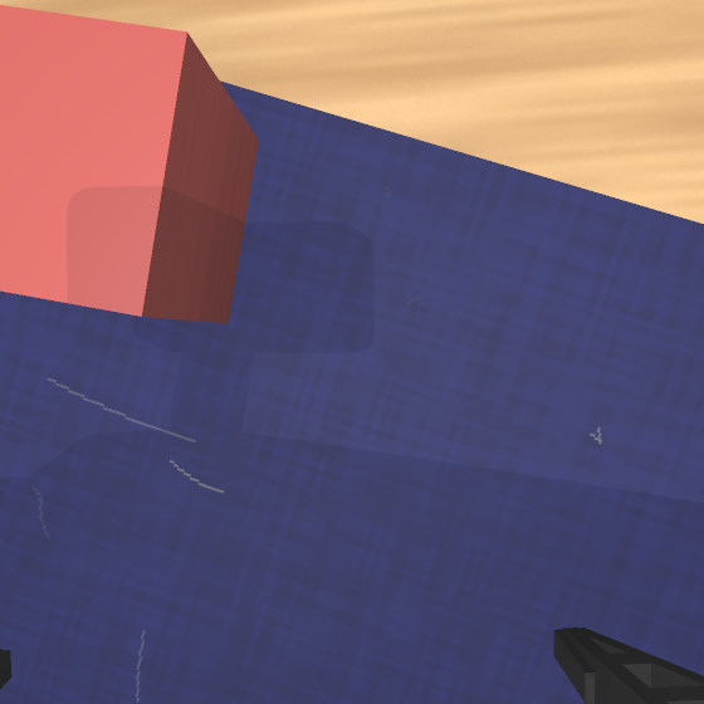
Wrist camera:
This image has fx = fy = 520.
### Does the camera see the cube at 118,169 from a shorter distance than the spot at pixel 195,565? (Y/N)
Y

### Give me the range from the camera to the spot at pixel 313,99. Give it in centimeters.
~11.5 centimeters

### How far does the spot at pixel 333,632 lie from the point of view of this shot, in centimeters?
~11.7 centimeters

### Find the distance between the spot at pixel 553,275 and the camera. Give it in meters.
~0.111 meters

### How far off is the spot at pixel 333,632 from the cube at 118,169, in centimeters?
~10.3 centimeters

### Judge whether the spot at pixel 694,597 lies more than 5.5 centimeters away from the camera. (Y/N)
Y

